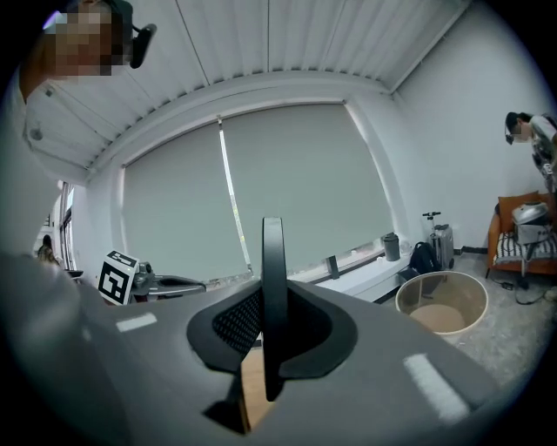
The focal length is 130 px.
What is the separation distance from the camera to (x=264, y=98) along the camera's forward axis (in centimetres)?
124.1

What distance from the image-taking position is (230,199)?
49.92 inches

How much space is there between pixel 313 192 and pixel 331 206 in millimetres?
233

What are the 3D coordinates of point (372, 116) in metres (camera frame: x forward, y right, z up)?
(1.222, 1.198, 1.306)

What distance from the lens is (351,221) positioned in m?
1.306

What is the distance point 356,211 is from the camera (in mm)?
1318

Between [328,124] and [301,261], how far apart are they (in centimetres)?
166.5

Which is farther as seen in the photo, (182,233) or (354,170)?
(354,170)

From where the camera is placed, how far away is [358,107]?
4.181 ft

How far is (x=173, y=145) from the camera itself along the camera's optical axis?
127.9cm

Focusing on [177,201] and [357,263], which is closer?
[177,201]

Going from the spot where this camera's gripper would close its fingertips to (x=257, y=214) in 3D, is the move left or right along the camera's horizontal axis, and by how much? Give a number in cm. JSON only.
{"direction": "left", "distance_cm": 20.5}

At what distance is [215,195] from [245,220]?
417mm

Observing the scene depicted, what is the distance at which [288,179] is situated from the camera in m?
1.309

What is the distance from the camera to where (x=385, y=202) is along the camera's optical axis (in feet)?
4.422

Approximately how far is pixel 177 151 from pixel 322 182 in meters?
1.754

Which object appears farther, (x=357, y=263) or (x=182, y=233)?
(x=357, y=263)

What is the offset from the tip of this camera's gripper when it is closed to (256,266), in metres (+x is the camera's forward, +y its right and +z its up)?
(1.132, -0.215, -0.421)

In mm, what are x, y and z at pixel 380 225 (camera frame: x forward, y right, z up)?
(1322, 1200, -86)

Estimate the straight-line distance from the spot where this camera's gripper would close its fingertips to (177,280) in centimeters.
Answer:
23.9

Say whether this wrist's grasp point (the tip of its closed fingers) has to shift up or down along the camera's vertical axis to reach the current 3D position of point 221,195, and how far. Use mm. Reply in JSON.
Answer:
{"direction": "up", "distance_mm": 281}

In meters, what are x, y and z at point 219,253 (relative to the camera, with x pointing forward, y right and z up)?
(1.226, -0.591, -0.360)

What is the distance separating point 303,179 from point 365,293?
1317mm

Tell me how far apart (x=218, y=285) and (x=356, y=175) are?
6.574 ft

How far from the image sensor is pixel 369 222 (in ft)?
4.319
